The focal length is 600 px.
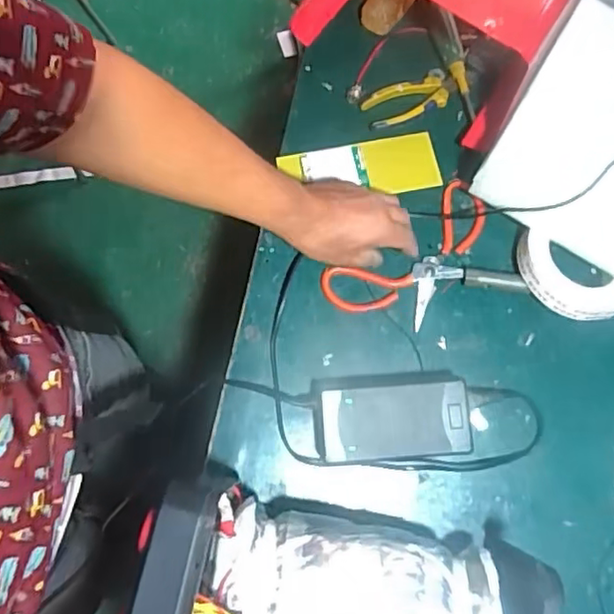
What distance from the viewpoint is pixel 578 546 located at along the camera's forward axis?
0.655 metres

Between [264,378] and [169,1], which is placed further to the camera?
[169,1]

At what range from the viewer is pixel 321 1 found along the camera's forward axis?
26.03 inches

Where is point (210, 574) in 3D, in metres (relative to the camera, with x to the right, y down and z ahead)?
(-0.080, 0.210, 0.553)

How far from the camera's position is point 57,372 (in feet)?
1.413

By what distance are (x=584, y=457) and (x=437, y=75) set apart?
0.454 m

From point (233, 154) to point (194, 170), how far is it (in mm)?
36

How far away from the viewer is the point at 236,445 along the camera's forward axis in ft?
2.169

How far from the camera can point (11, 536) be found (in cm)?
34.0

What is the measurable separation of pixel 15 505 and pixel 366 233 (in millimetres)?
361

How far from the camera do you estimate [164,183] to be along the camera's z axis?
0.445 metres

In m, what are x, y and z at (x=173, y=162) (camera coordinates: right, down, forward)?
(-0.099, -0.109, 0.431)

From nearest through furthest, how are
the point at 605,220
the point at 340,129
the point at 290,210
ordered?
the point at 290,210
the point at 605,220
the point at 340,129

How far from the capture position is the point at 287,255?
2.270 feet

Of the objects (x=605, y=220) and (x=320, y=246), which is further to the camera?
(x=605, y=220)

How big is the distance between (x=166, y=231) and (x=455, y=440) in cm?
99.0

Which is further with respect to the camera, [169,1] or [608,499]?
[169,1]

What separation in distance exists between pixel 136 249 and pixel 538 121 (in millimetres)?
1031

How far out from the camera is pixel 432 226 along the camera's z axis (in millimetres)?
680

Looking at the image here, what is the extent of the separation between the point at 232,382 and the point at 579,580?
0.388m

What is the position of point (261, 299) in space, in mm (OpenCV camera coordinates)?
(-51, -14, 686)

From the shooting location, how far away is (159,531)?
50.9cm

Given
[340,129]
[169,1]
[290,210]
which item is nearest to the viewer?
[290,210]
